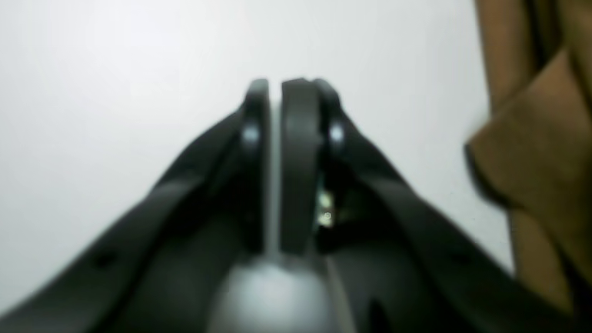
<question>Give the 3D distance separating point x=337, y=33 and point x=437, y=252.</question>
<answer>approx. 8.7 cm</answer>
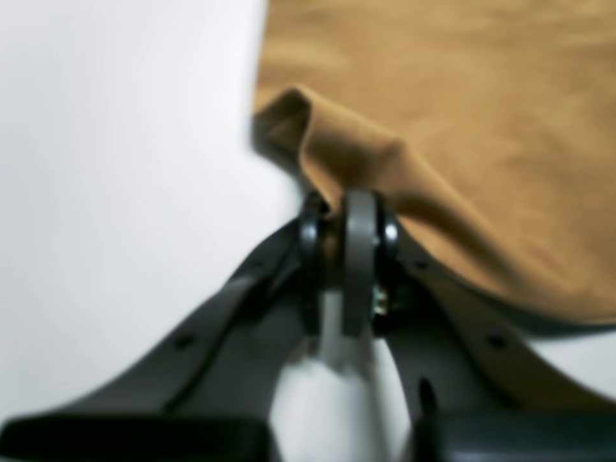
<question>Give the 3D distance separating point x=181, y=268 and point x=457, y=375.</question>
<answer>approx. 8.6 cm</answer>
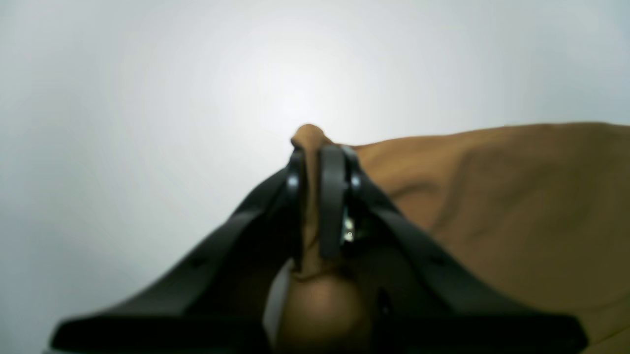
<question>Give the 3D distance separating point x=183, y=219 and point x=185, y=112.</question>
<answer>approx. 5.6 cm</answer>
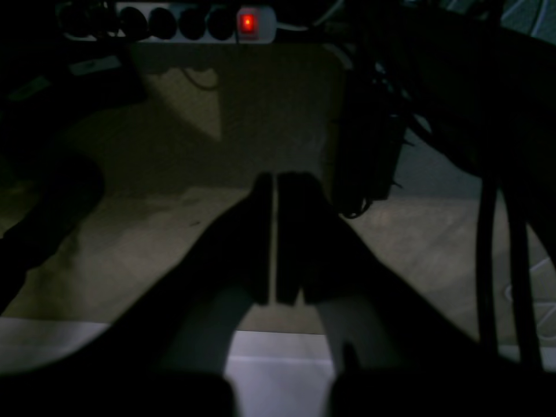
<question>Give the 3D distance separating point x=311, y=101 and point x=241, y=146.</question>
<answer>approx. 17.4 cm</answer>
